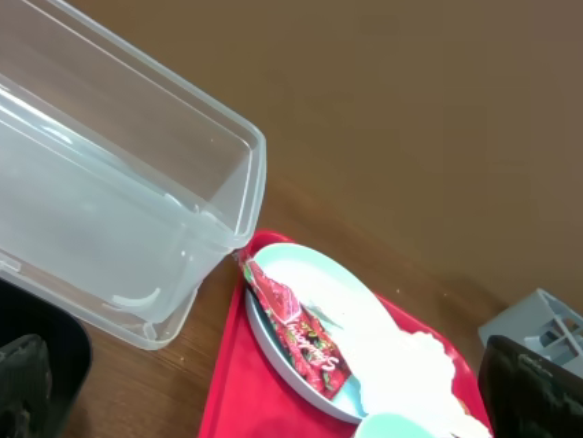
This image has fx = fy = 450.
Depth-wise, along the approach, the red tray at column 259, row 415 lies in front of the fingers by 14 centimetres.
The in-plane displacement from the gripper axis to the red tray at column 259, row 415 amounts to 1 centimetre to the left and 19 centimetres down.
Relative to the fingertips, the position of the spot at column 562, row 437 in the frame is lower.
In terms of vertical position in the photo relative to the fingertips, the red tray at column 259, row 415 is further down.
